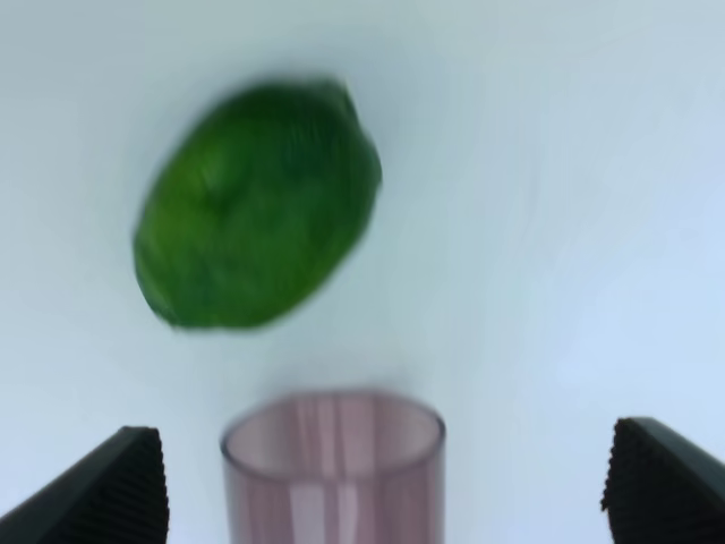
Q: The spot at pixel (505, 195) is less than 0.12 meters from camera, true?
A: no
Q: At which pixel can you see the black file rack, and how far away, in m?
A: There isn't a black file rack in this view.
Q: Give a pixel on the green round fruit, and its distance along the optical axis in m.
A: (255, 204), 0.188 meters
Q: Measure how far the spot at pixel (33, 125) and the spot at pixel (450, 172) are from each other. [m] Tell me briefly.
A: About 0.138 meters, straight-line.
